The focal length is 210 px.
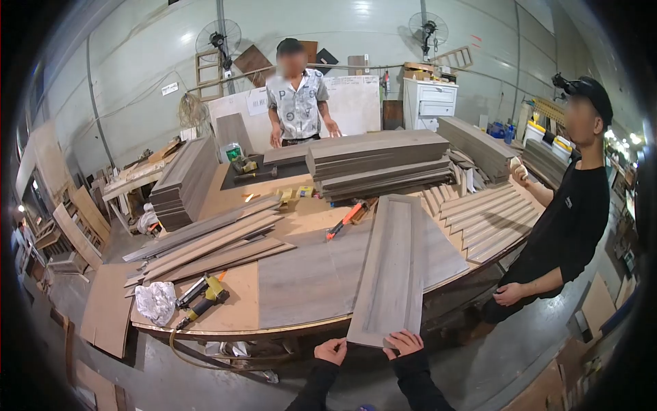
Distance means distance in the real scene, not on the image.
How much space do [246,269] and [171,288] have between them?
1.025 ft

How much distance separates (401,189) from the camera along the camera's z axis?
953 mm

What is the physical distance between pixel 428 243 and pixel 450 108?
254.2 centimetres

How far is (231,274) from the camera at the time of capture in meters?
0.655

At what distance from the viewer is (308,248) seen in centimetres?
74.4

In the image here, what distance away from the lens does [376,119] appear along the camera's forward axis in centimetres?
277.3

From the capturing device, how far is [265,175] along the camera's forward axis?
1.159 meters

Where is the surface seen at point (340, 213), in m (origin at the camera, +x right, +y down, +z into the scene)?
(0.044, 0.058, 0.911)

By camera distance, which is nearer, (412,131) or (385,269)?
(385,269)

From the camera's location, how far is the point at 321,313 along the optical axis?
0.548 metres

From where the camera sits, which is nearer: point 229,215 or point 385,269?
point 385,269

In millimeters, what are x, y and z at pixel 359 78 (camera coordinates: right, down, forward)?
(374, -1579, 2396)

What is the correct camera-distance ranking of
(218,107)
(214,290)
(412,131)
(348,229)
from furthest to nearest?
(218,107) → (412,131) → (348,229) → (214,290)

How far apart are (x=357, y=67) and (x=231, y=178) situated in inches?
85.72

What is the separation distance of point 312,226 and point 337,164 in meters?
0.266

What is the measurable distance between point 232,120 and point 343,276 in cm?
250.2

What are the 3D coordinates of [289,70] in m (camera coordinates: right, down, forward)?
(-0.271, -0.852, 1.176)

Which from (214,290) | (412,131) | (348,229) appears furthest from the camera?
(412,131)

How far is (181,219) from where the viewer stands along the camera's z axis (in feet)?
3.098

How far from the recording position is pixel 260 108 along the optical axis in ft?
7.749

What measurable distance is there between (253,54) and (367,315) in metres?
2.723

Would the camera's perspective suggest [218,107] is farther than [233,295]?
Yes

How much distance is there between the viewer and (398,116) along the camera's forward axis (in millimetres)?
2786
